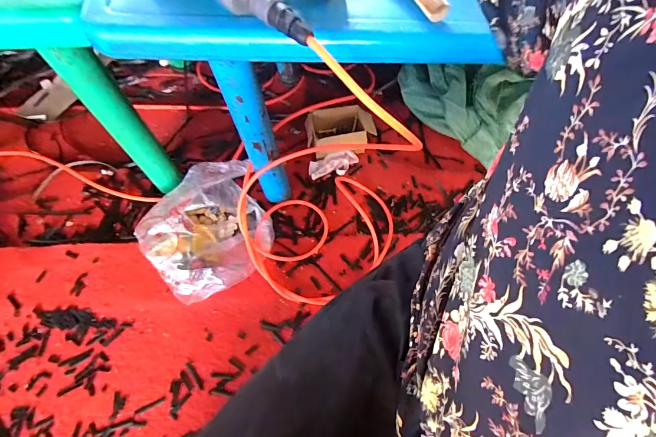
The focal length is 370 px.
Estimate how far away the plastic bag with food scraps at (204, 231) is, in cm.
77.6
